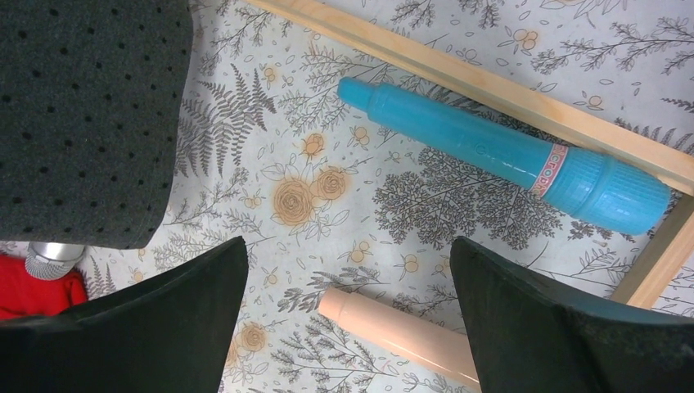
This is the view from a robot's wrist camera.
Compute the depth of the surface at (159, 144) in camera coordinates. (in centimeters) Answer in a sentence.
Answer:
I'd estimate 29.2 centimetres.
Compute the depth of the surface at (212, 206) in camera coordinates. (in centimeters) Answer in a sentence.
Answer:
I'd estimate 35.8 centimetres.
Compute the depth of the surface at (277, 111) in camera coordinates. (in centimeters) Answer in a sentence.
Answer:
I'd estimate 33.1 centimetres.
Compute the depth of the surface at (380, 255) in camera coordinates. (in centimeters) Answer in a sentence.
Answer:
I'd estimate 30.3 centimetres.
Compute the depth of the surface at (27, 282) in camera coordinates. (in centimeters) Answer in a sentence.
Answer:
I'd estimate 42.8 centimetres.
